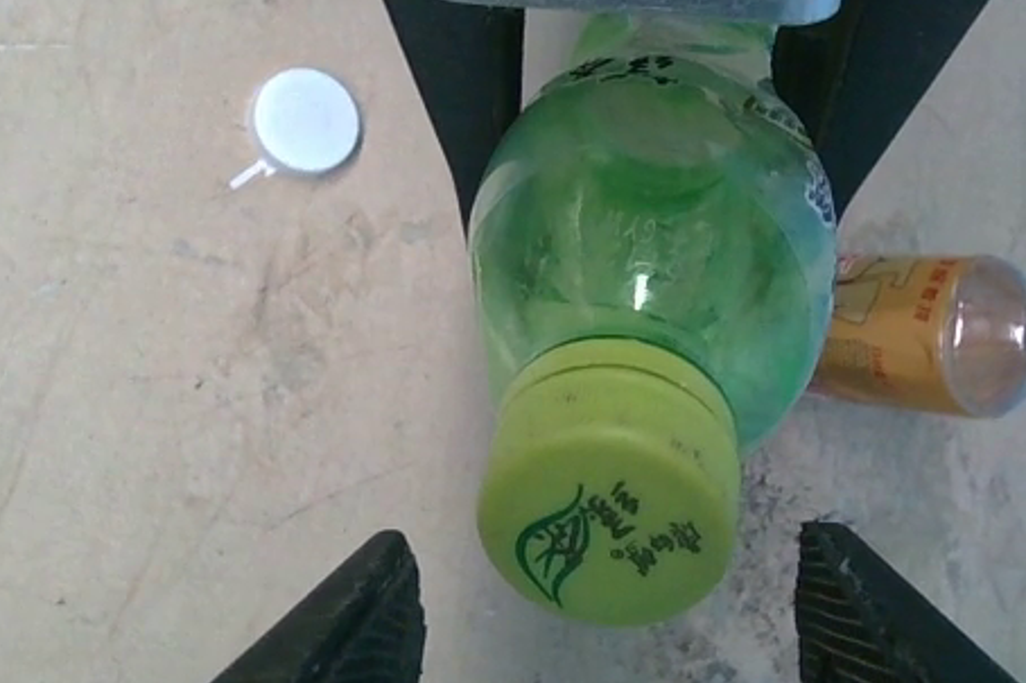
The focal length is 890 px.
- the yellow-green cap_width (centimeters): 3
- distance from camera to the green bottle (centimeters): 12
- the yellow-green cap at pixel (609, 491) to the green bottle at pixel (654, 243) dist (centimeters): 4
